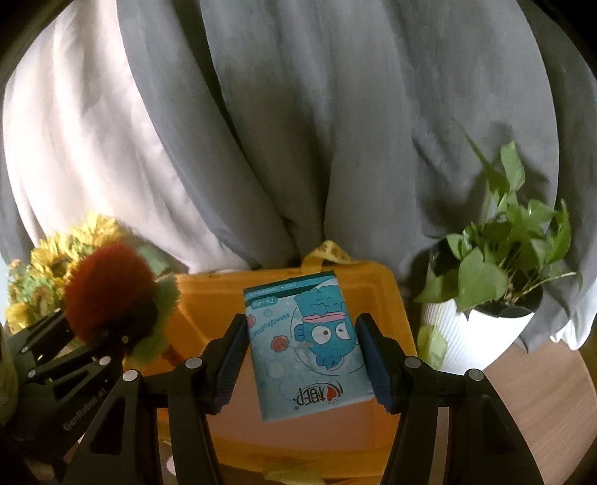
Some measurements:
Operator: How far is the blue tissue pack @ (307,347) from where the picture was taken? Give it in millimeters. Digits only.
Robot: 95
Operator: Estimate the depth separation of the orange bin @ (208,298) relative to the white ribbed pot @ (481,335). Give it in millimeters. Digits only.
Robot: 114
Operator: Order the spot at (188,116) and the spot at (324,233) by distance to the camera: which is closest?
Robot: spot at (188,116)
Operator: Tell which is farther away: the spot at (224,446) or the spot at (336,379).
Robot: spot at (224,446)
